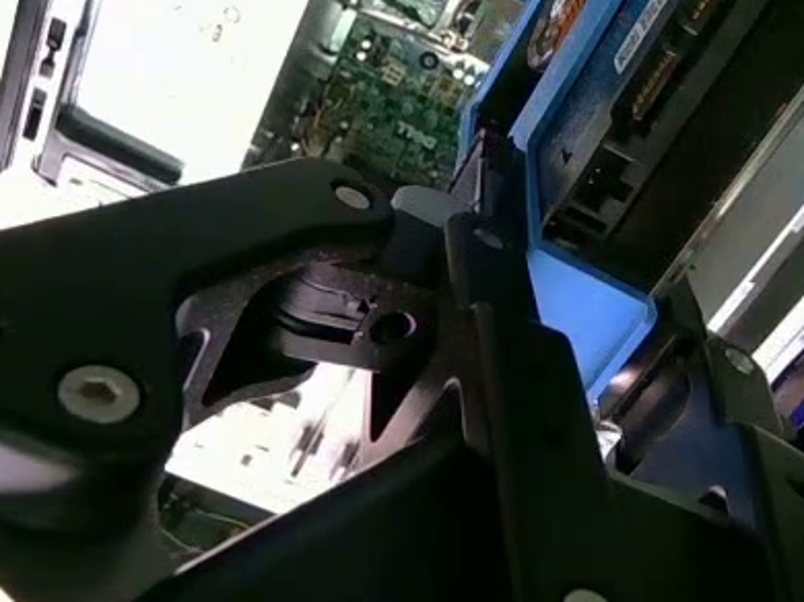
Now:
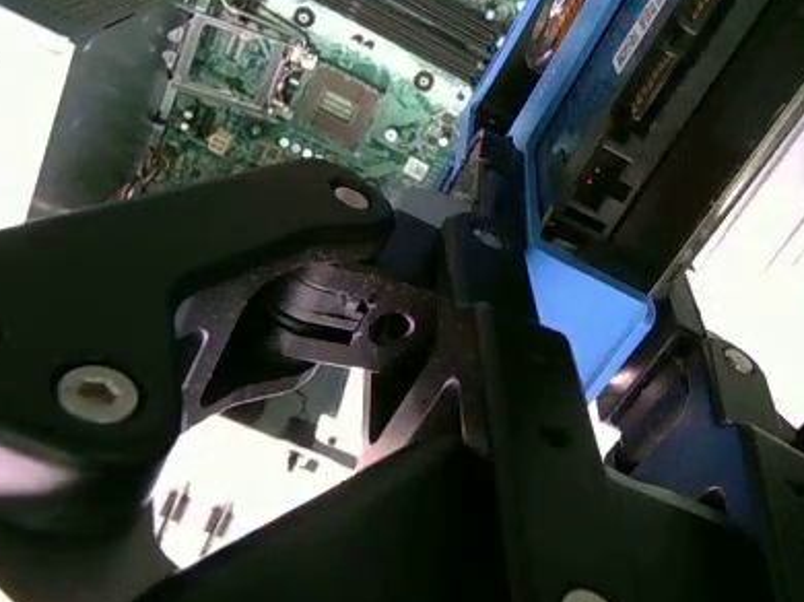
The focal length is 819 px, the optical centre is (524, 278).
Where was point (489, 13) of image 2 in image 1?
out of view
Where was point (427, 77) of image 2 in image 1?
hidden
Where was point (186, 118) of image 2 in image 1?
[363, 48]
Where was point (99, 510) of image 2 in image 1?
on the gripper
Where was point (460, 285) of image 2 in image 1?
on the gripper
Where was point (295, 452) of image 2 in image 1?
hidden
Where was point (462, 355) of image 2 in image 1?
on the gripper
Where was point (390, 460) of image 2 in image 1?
on the gripper
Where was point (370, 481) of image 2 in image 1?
on the gripper
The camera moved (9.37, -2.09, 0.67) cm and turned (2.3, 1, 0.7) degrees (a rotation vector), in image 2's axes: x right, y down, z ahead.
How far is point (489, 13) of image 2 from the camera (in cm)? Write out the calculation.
Same point in image 1: out of view, so can't triangulate
Depth ≈ 44.8 cm
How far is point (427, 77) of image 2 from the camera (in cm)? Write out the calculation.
Same point in image 1: hidden, so can't triangulate
Depth ≈ 47.1 cm
